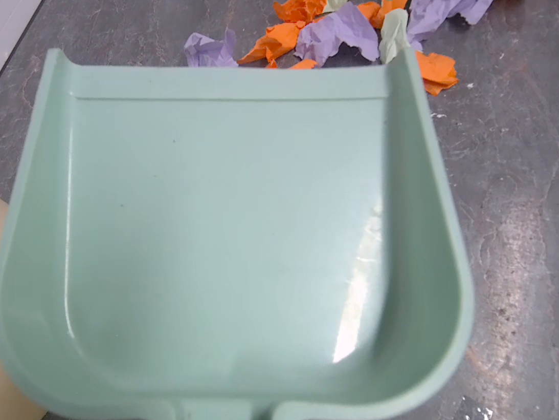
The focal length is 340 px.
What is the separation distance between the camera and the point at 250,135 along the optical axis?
5.59 inches

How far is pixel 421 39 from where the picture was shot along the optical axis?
38.5 cm

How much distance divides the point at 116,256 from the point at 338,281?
3.28 inches

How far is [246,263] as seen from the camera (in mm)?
126

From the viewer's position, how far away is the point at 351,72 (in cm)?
15.5

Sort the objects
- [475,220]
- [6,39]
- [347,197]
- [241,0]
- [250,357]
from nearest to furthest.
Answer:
[250,357]
[347,197]
[475,220]
[241,0]
[6,39]

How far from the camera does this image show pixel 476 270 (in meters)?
0.287

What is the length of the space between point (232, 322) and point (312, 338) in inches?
1.13

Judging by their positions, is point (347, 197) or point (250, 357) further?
point (347, 197)

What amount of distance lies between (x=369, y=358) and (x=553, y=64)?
35.1 centimetres

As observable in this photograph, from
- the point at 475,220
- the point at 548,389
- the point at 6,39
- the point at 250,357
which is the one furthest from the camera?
the point at 6,39

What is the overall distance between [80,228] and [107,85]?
0.057m

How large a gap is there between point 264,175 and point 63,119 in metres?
0.084

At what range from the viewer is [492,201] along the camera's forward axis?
309 mm

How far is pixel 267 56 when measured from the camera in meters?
0.390

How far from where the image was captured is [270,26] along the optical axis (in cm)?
42.1

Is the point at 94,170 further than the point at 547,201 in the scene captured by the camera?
No

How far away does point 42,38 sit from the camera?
0.478 m

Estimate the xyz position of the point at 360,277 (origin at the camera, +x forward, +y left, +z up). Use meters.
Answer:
(0.130, -0.029, -0.024)

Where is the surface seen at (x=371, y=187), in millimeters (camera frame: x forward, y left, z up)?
(140, -34, 7)

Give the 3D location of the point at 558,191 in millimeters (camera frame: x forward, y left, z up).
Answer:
(307, -212, 11)

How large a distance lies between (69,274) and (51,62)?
78 millimetres

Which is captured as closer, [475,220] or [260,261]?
[260,261]
